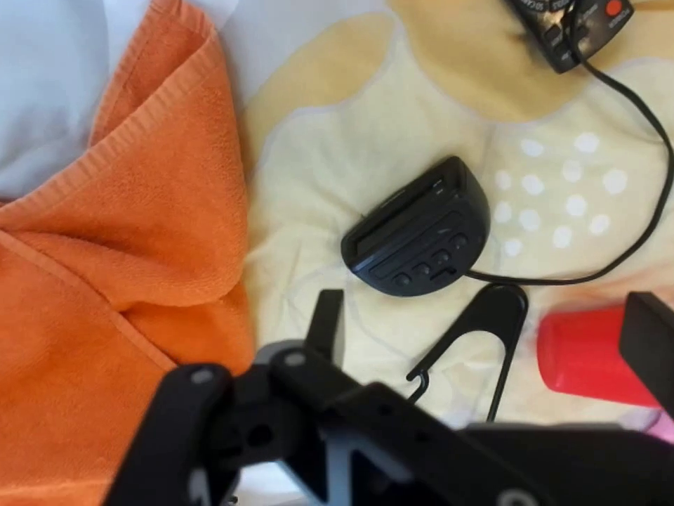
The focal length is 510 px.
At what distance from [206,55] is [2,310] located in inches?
7.42

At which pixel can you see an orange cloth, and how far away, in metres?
(142,246), 0.344 metres

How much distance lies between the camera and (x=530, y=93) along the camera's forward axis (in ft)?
0.979

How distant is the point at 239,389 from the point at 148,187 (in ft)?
0.784

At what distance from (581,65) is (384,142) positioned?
124 mm

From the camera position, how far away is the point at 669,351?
0.125m

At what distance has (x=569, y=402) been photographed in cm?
42.5

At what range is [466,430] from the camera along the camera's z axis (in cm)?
9.4

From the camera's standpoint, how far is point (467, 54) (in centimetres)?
29.1

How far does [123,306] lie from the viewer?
1.117 feet

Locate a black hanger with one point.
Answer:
(493,310)

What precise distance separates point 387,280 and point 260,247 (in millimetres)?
91

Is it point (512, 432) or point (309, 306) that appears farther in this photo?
point (309, 306)

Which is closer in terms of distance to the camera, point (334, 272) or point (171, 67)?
point (171, 67)

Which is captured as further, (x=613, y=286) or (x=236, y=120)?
(x=613, y=286)

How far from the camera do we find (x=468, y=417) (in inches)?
17.35

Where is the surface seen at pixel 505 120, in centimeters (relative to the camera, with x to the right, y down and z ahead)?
(10.3, -8.1, 30.7)

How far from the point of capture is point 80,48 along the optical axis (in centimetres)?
30.3

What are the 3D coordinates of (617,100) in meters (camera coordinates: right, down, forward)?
(0.169, -0.092, 0.297)
